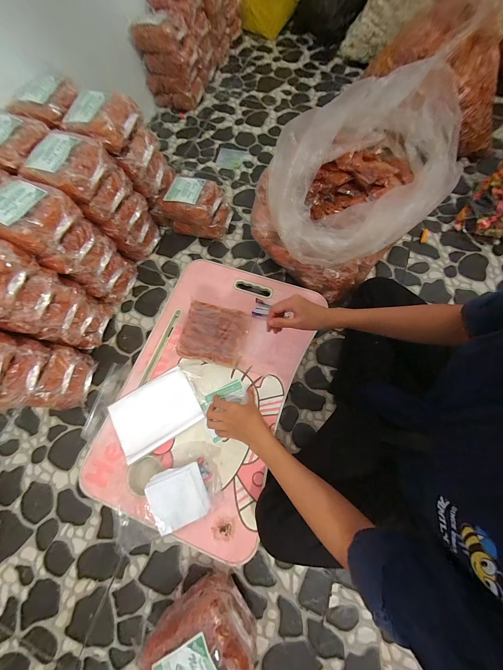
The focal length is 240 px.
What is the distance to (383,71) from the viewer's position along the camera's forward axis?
0.585 m

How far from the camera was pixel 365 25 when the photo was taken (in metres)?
0.703

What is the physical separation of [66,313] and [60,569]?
514mm

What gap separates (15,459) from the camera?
22.32 inches

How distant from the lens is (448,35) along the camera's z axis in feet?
1.676

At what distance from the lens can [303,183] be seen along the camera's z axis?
0.482 m

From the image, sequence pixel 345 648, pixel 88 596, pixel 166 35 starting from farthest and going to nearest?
pixel 166 35, pixel 88 596, pixel 345 648

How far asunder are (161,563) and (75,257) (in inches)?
25.28

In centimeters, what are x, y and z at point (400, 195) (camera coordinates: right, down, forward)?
(32.3, -30.3, 51.5)

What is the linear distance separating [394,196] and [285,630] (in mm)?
880

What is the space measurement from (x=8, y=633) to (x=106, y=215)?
2.743 ft

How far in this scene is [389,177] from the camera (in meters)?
0.571

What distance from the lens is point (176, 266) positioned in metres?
0.707

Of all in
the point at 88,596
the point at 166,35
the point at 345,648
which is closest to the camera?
the point at 345,648

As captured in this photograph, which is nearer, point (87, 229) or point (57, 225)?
point (57, 225)

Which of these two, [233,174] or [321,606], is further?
[233,174]

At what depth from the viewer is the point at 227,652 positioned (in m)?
0.359

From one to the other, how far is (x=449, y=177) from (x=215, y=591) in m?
0.885

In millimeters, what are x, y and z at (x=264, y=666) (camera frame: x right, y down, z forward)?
(24, 593, 440)

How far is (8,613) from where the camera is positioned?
18.93 inches

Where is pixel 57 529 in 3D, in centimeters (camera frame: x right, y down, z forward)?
(-40.6, 40.5, 52.3)

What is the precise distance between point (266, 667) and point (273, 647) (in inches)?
1.20
